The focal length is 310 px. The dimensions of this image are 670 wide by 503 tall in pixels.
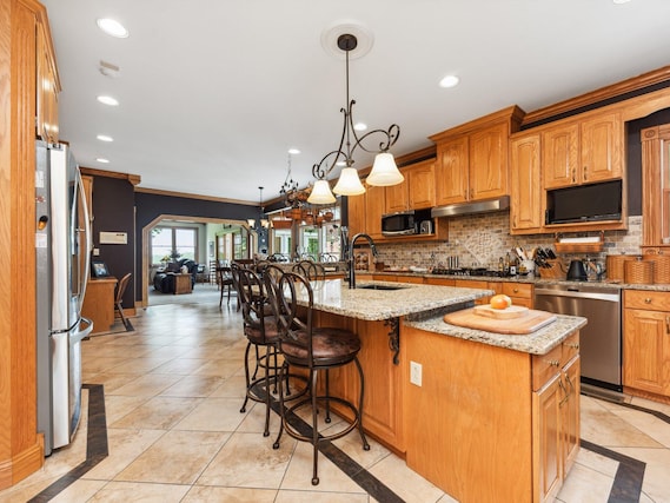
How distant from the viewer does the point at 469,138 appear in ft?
11.5

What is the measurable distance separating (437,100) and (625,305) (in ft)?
7.68

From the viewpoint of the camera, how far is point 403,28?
2003 mm

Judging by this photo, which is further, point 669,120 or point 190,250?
point 190,250

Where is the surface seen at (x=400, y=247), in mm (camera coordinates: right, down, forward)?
(1068, -57, 4925)

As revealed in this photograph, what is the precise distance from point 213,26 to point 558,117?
3.17 meters

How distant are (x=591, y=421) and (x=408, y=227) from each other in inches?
112

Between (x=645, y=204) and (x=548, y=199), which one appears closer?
(x=645, y=204)

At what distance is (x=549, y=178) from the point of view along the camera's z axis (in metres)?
2.93

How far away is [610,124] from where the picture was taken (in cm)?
257

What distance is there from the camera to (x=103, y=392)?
2668 mm

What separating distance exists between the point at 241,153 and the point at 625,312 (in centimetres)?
472

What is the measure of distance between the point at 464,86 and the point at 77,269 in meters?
3.30

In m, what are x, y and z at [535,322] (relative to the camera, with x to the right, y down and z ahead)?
(0.88, 0.31, 1.32)

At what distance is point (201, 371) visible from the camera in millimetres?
3106

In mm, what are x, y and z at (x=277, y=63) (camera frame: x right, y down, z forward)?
(-431, -1437, 2402)

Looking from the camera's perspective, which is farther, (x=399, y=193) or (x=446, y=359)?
(x=399, y=193)

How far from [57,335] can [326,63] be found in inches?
97.1

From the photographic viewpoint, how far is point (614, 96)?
2641 millimetres

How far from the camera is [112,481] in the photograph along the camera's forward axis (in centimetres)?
162

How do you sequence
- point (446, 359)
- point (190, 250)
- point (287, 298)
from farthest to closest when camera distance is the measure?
point (190, 250)
point (287, 298)
point (446, 359)

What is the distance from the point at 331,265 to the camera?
4.92 meters

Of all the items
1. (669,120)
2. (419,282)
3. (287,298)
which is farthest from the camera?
(419,282)
